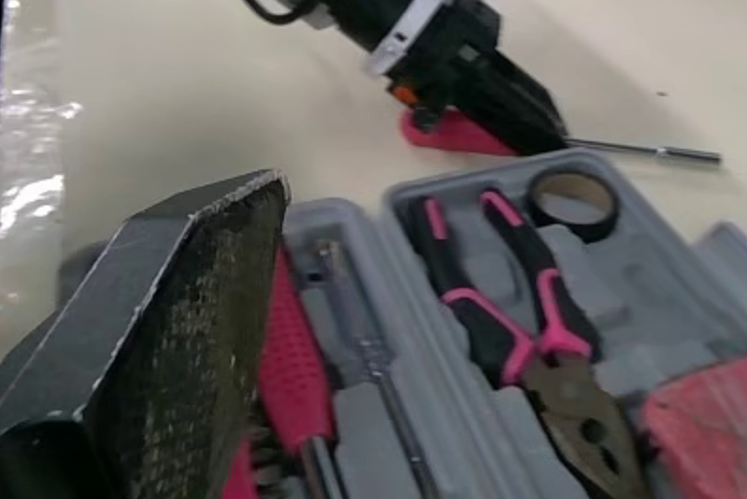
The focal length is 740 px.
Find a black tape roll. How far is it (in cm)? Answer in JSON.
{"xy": [567, 196], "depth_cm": 34.7}
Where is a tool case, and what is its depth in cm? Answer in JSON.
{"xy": [667, 300], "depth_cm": 29.9}
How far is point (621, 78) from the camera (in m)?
0.465
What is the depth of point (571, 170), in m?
0.357
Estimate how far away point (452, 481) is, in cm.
23.1
